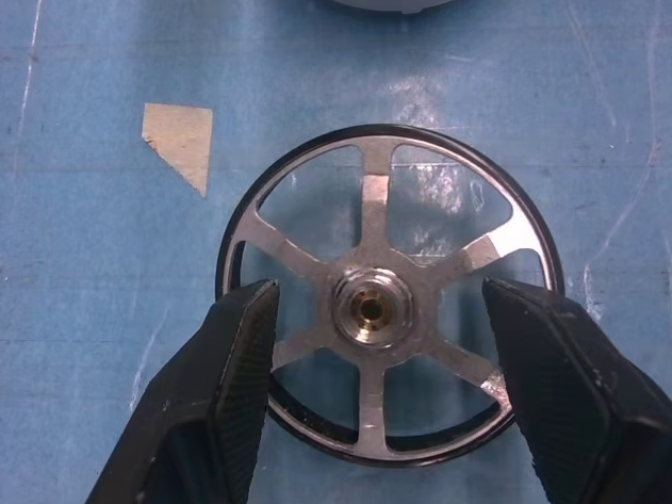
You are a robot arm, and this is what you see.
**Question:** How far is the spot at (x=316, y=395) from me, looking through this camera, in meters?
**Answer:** 0.120 meters

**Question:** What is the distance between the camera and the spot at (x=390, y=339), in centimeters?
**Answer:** 9.6 centimeters

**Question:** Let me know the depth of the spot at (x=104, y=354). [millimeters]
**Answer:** 133 millimeters

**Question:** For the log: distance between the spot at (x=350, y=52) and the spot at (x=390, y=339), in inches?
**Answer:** 3.7 inches

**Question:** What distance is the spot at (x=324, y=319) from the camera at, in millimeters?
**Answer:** 100 millimeters

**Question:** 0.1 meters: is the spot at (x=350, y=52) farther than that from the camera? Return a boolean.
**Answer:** True

